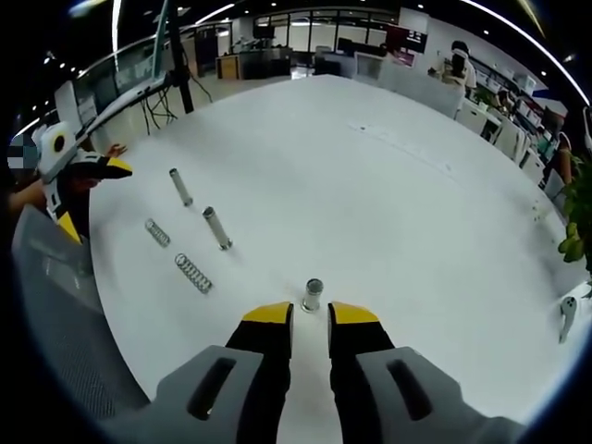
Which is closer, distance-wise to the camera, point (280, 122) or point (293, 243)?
point (293, 243)

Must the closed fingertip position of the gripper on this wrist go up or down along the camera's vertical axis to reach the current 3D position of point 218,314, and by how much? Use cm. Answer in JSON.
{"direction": "down", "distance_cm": 3.0}

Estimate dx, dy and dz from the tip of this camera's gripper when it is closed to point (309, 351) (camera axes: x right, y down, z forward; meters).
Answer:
(0.001, 0.054, 0.015)

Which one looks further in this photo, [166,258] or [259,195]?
[259,195]

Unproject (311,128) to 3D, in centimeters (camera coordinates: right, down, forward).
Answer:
(1.6, -19.3, 39.3)

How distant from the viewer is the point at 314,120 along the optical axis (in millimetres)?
423

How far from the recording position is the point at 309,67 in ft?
13.19

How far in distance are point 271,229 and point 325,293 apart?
9.4 centimetres

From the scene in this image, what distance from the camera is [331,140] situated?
0.36m

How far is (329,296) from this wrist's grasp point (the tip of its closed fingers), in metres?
0.06

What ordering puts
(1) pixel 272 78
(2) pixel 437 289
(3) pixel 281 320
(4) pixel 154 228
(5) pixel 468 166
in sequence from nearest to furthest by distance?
(3) pixel 281 320, (2) pixel 437 289, (4) pixel 154 228, (5) pixel 468 166, (1) pixel 272 78

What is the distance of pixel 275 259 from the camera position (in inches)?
7.81

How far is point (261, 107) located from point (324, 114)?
17.9 cm

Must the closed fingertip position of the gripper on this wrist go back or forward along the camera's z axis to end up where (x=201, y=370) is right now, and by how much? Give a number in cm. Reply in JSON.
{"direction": "back", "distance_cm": 8.4}

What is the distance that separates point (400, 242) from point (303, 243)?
11.7 centimetres

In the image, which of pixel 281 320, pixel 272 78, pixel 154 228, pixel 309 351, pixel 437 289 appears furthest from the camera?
pixel 272 78

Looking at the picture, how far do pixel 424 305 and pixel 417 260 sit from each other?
0.184 feet

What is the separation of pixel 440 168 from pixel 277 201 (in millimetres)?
344

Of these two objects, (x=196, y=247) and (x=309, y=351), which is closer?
(x=309, y=351)

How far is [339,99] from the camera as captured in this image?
55.6 centimetres

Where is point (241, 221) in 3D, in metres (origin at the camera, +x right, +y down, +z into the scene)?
(-0.074, 0.004, 0.228)

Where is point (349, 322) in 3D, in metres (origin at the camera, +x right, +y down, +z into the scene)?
(0.022, 0.051, 0.084)

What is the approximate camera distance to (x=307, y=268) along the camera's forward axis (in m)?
0.19

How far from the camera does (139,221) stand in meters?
0.22

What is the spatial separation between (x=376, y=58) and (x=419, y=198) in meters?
2.19

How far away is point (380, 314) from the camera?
0.16m

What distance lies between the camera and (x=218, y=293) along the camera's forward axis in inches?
6.69
